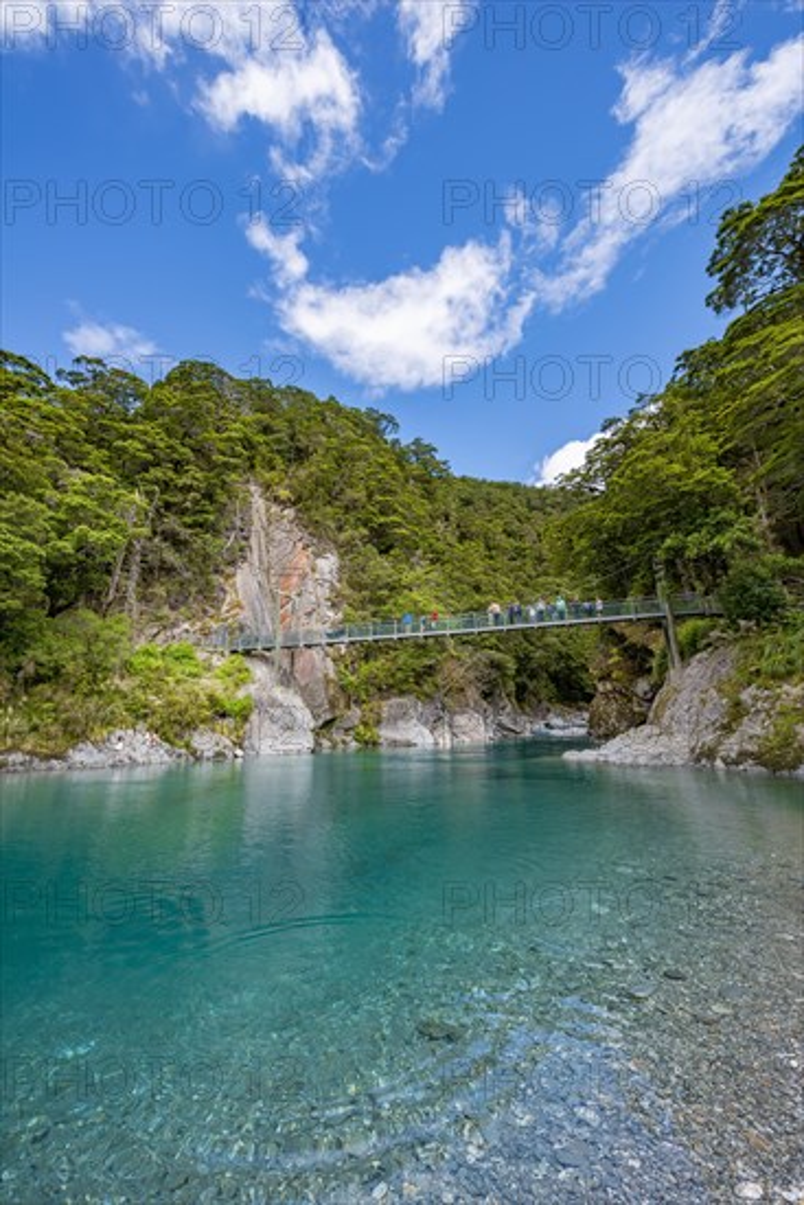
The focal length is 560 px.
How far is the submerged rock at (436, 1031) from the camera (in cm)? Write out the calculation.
Edges: (416, 1028), (462, 1033)
True span ≈ 25.1 cm
Span in pixels = √((462 - 416)² + (1033 - 1028)²) = 46 px
Distance = focal length × true span / span in pixels = 560 × 25.1 / 46 = 305.6 cm
